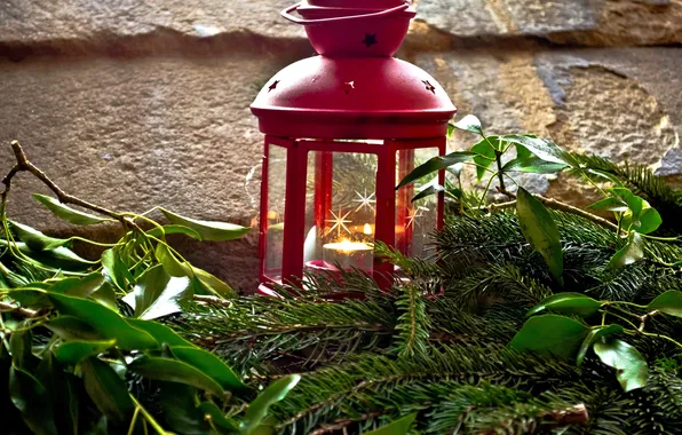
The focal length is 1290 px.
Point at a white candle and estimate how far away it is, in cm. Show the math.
Position in the image: (349, 254)
Edge pixels: (323, 251), (373, 258)
Size in the image = √((373 − 323)² + (258 − 251)²) = 50 px
True size ≈ 3.5 cm
Depth = focal length × true size ÷ size in the image = 1290 × 3.5 ÷ 50 = 90.3 cm
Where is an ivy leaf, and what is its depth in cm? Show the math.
Position in the image: (104, 322)
Edge pixels: (49, 294), (157, 347)
Size in the image = √((157 − 49)² + (347 − 294)²) = 120 px
True size ≈ 6.0 cm
Depth = focal length × true size ÷ size in the image = 1290 × 6.0 ÷ 120 = 64.5 cm
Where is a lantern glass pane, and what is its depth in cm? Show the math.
Position in the image: (275, 211)
Edge pixels: (274, 279), (277, 145)
Size in the image = √((277 − 274)² + (279 − 145)²) = 134 px
True size ≈ 9.4 cm
Depth = focal length × true size ÷ size in the image = 1290 × 9.4 ÷ 134 = 90.5 cm
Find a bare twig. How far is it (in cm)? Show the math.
Position in the image: (560, 207)
Edge pixels: (486, 206), (617, 226)
Size in the image = √((617 − 486)² + (226 − 206)²) = 133 px
True size ≈ 9.2 cm
Depth = focal length × true size ÷ size in the image = 1290 × 9.2 ÷ 133 = 89.2 cm
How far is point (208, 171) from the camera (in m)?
1.09
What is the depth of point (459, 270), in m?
0.83
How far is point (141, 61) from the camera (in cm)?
116.2
